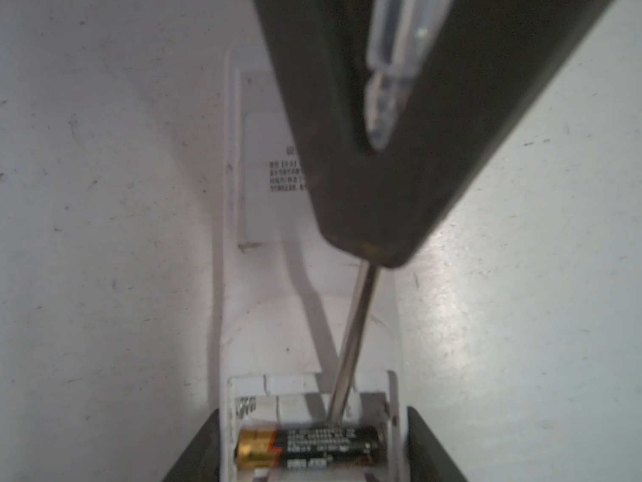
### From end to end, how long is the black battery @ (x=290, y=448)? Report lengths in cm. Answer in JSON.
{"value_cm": 4.0}

